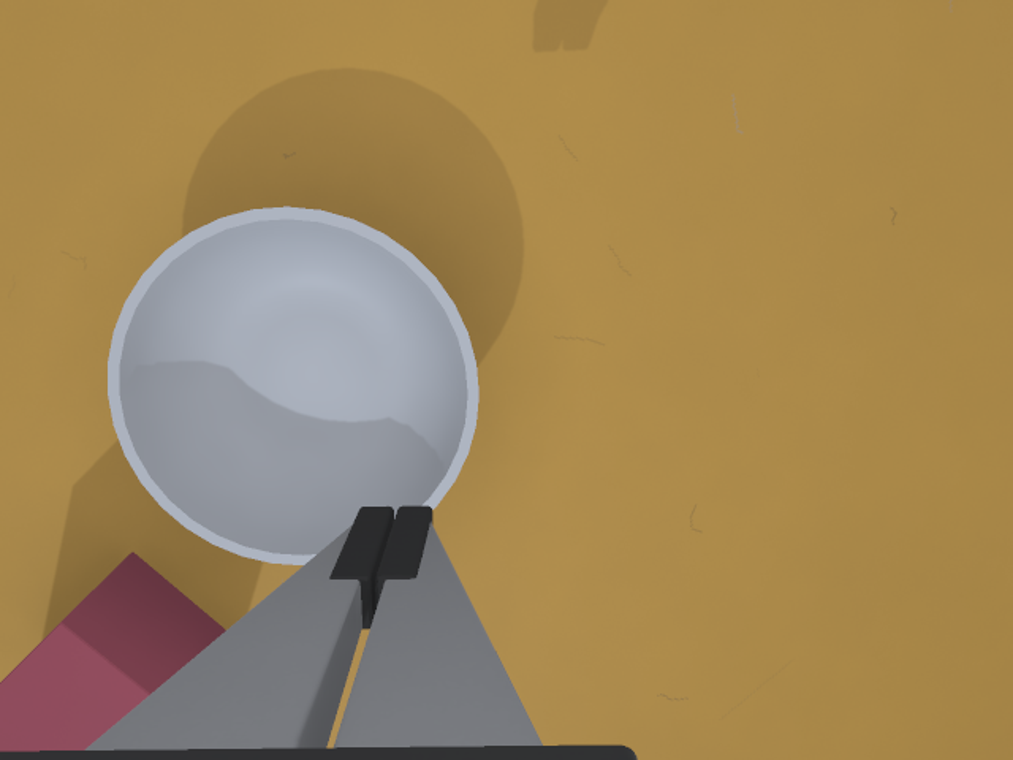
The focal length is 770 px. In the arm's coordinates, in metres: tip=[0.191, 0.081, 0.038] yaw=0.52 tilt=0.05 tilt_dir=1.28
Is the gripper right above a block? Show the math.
Block: at (102, 661)
Going straight down, the gripper lands at: (420, 428)
Gap right in the image ~ -0.082 m
Gap up in the image ~ -0.051 m
Image right, in the arm's axes = (cos(yaw), sin(yaw)) = (cos(0.52), sin(0.52)) = (0.868, 0.497)
Image up, in the arm's axes = (-sin(yaw), cos(yaw)) = (-0.497, 0.868)
Move = gap right * image right + gap up * image up = -0.082 * (0.868, 0.497) + (-0.051) * (-0.497, 0.868) = (-0.046, -0.085) m
Target = tip + move = (0.191, 0.081) + (-0.046, -0.085) = (0.145, -0.004) m
Length of the move = sqrt((-0.046)**2 + (-0.085)**2) = 0.097 m
Lined up (within 0.02 m)? 0.097 >= 0.02, so no
